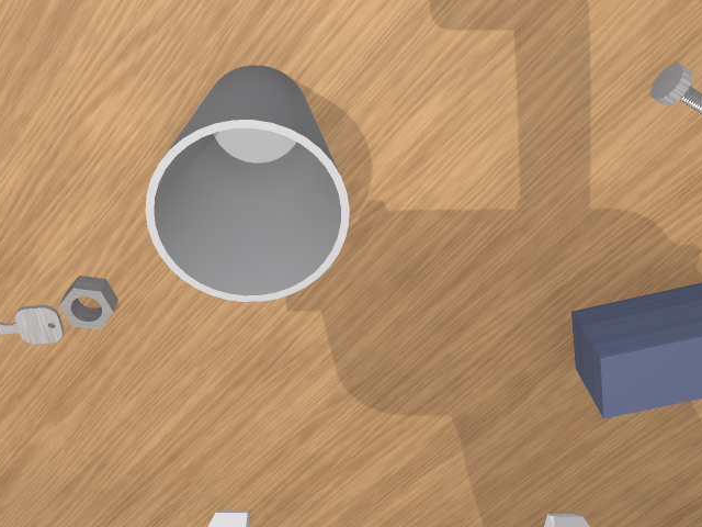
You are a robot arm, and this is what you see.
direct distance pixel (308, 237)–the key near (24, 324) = 8.1 in
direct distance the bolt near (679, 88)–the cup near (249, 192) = 8.3 in
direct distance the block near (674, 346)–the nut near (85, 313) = 12.8 in
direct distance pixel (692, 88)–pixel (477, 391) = 8.4 in
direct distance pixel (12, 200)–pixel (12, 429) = 6.5 in
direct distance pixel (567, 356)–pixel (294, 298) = 6.9 in
